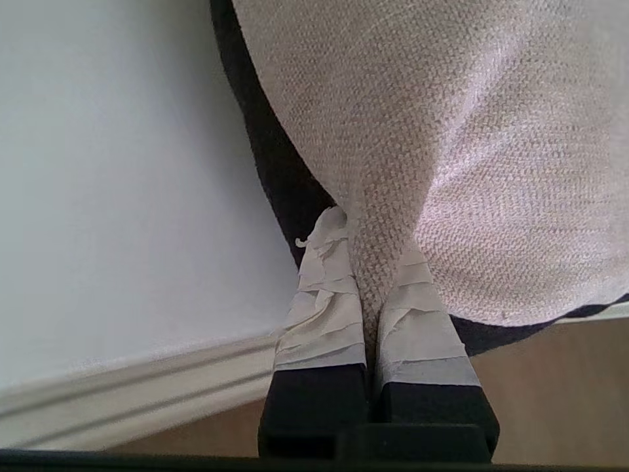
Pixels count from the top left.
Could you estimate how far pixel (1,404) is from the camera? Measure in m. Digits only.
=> 0.479
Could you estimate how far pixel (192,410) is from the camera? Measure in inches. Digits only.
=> 23.6
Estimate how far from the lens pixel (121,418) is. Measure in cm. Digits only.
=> 54.9
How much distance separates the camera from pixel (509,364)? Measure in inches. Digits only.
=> 43.2
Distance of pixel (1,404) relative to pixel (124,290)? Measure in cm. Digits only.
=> 17.6
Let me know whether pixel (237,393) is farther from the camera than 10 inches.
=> yes
